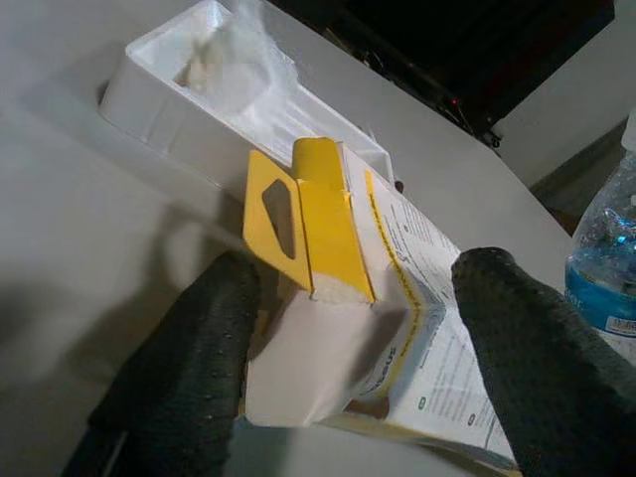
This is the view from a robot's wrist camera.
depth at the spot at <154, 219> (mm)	143
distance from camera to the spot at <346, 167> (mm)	142
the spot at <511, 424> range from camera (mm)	74
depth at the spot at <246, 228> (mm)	88
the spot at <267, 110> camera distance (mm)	199
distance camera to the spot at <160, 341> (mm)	66
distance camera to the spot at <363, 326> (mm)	103
